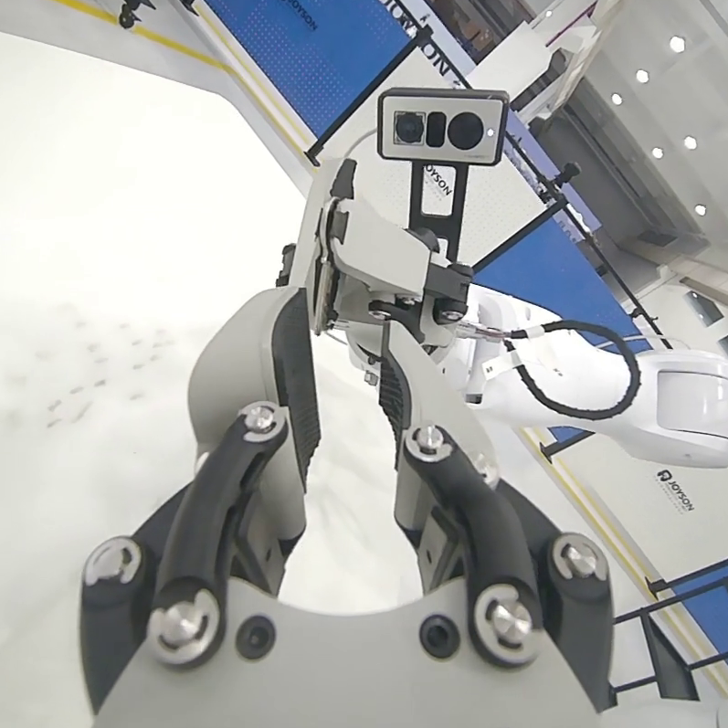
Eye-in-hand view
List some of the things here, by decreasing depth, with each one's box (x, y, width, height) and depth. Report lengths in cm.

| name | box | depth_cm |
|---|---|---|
| blue partition panel | [474, 218, 166, 119] | 297.2 |
| white partition panel | [322, 51, 221, 213] | 292.0 |

